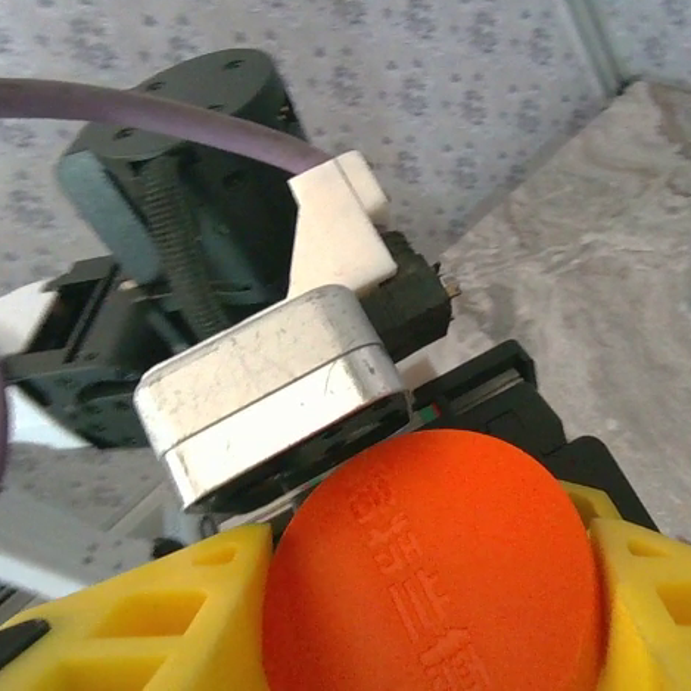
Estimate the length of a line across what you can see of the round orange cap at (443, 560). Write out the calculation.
Real span ≈ 4.5 cm
Opposite edges: (273, 560), (594, 560)
Span in the image = 594 − 273 = 321 px
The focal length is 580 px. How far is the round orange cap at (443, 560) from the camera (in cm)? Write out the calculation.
Distance = focal length × real span ÷ span in the image = 580 × 4.5 ÷ 321 = 8.1 cm
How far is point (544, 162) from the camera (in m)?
0.757
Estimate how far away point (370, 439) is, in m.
0.116
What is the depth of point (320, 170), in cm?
11.6
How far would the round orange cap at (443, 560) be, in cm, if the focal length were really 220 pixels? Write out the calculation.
Distance = focal length × real span ÷ span in the image = 220 × 4.5 ÷ 321 = 3.1 cm
